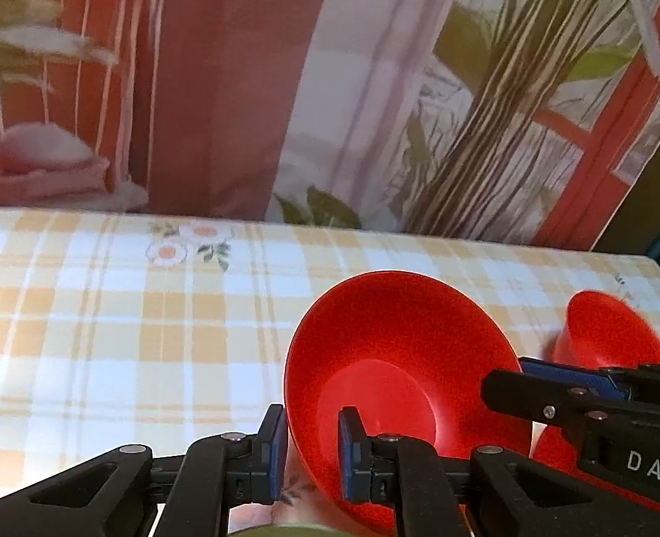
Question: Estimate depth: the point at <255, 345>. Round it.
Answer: 26 centimetres

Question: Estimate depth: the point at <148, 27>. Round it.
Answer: 28 centimetres

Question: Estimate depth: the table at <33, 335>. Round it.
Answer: 22 centimetres

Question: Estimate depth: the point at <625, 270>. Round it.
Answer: 47 centimetres

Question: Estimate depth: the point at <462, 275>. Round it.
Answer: 37 centimetres

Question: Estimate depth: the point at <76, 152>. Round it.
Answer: 35 centimetres

